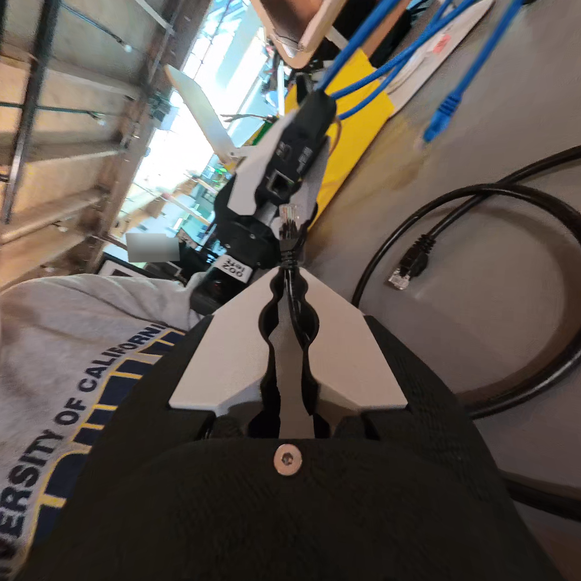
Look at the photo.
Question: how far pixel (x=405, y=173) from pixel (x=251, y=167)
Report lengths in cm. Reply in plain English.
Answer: A string stretched from pixel (x=405, y=173) to pixel (x=251, y=167) would measure 17.4 cm.

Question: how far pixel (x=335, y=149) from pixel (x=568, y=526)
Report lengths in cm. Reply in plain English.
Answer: A string stretched from pixel (x=335, y=149) to pixel (x=568, y=526) would measure 39.6 cm.

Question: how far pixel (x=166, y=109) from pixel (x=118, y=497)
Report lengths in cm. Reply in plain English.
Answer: A string stretched from pixel (x=166, y=109) to pixel (x=118, y=497) would measure 654.5 cm.

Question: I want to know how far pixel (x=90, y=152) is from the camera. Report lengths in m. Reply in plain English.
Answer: Pixel (x=90, y=152) is at a depth of 4.427 m.

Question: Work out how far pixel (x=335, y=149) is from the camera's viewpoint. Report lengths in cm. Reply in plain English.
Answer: The z-distance from the camera to pixel (x=335, y=149) is 35.6 cm.

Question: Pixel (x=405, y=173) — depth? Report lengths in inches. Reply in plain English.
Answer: Pixel (x=405, y=173) is at a depth of 10.4 in.

